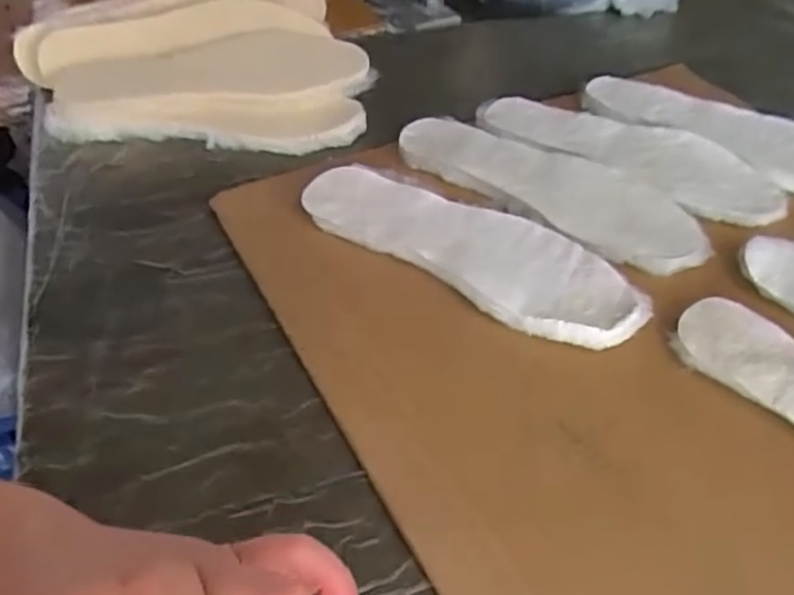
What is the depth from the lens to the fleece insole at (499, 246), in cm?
52.0
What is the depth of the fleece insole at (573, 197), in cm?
57.8
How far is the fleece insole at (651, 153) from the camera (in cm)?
62.6
